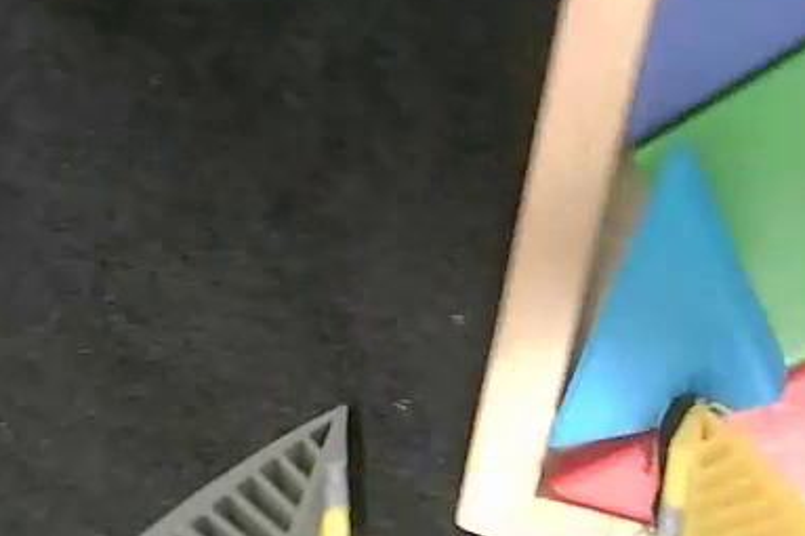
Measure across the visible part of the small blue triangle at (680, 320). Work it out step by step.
Physical span ≈ 2.5 cm
Endpoints: (606, 290), (785, 362)
Span in the image = √((785 − 606)² + (362 − 290)²) = 193 px
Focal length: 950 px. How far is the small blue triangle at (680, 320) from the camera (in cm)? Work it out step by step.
Distance from the camera = focal length × physical span ÷ span in the image = 950 × 2.5 ÷ 193 = 12.3 cm
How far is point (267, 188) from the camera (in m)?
0.14
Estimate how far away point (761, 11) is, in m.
0.12
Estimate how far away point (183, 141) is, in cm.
14.2
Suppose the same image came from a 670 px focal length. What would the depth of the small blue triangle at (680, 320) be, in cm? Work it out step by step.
Distance from the camera = focal length × physical span ÷ span in the image = 670 × 2.5 ÷ 193 = 8.7 cm
